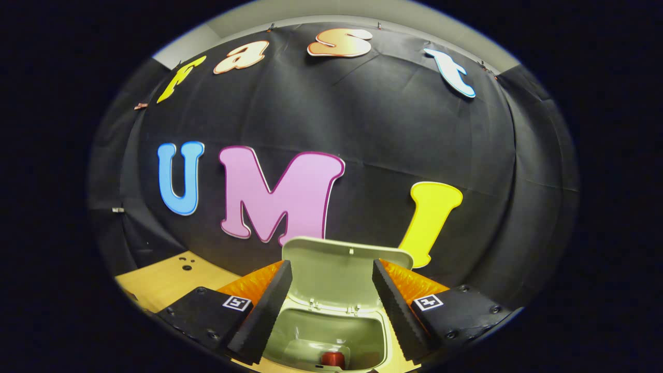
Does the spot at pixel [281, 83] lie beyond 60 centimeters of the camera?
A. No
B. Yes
A
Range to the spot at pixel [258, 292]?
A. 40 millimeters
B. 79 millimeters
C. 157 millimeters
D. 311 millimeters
B
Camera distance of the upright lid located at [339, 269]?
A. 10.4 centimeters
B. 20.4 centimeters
B
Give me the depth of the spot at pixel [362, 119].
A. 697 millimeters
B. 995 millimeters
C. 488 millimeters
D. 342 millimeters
D
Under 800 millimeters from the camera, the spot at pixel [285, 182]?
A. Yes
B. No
A
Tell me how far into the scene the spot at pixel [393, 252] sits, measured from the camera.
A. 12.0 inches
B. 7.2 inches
B
